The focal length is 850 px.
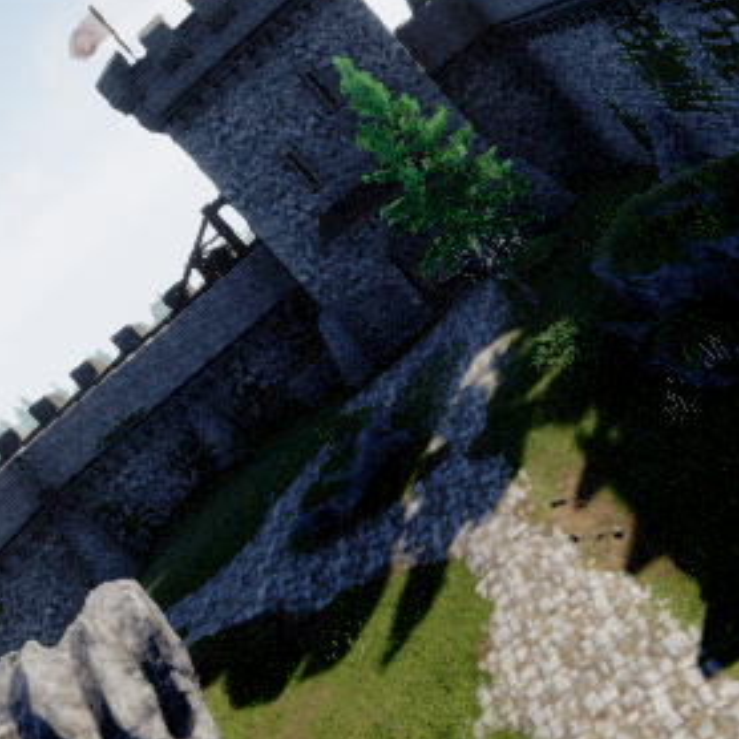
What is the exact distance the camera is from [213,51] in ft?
108

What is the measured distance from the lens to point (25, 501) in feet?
136

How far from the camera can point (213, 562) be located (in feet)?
106

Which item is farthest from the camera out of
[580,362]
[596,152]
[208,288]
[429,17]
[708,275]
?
[208,288]

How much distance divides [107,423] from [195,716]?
1080 inches

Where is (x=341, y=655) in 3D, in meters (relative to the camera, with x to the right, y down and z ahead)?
(-0.80, 6.44, 21.97)

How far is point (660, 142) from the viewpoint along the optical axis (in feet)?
95.7

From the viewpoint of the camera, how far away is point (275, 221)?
3590 cm

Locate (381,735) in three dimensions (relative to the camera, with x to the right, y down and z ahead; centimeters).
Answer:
(9, 669, 1817)

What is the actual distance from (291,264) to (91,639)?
23243mm

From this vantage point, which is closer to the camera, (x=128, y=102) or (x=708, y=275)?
(x=708, y=275)

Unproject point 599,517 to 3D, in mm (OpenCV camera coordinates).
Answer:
(4716, 2834, 19566)

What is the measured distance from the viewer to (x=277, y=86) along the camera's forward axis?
112 ft

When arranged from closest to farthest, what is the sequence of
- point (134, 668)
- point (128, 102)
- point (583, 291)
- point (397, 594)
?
point (134, 668), point (397, 594), point (583, 291), point (128, 102)

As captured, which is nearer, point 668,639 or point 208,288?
point 668,639

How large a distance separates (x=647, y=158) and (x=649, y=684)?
24.1m

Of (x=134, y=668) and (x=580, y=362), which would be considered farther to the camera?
(x=580, y=362)

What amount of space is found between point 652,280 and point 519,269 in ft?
40.4

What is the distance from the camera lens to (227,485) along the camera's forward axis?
3927cm

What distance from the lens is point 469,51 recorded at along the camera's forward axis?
120 ft

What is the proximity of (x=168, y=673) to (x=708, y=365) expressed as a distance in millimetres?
12123

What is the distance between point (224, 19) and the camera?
32.3 metres

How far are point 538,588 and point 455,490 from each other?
5523 millimetres
